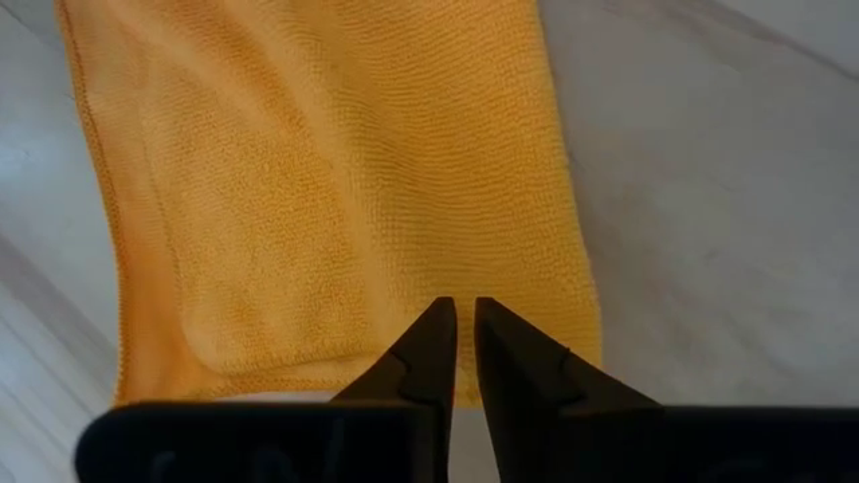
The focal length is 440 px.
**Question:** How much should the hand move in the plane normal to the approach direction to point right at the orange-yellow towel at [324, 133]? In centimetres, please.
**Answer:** Left by 4.7 centimetres and up by 4.1 centimetres.

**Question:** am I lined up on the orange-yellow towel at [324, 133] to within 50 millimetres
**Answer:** No.

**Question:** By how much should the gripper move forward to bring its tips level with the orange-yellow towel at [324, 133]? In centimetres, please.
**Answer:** 5.3 centimetres.

